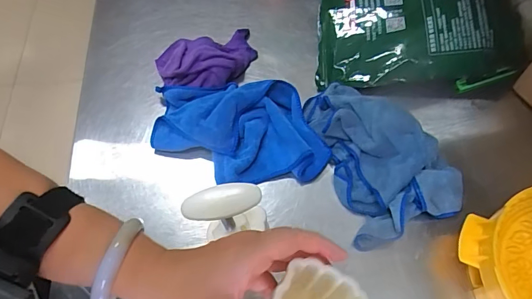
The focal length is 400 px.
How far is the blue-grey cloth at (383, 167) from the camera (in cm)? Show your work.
Endpoints: (334, 83), (394, 240)
True size: about 20.3 cm
Apparent size = sqrt((394 - 334)^2 + (240 - 83)^2) = 168 px
Depth = focal length * true size / apparent size = 400 * 20.3 / 168 = 48.3 cm
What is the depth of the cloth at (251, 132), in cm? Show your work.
Endpoints: (152, 147), (326, 145)
True size: about 22.4 cm
Apparent size = sqrt((326 - 152)^2 + (147 - 145)^2) = 174 px
Depth = focal length * true size / apparent size = 400 * 22.4 / 174 = 51.5 cm
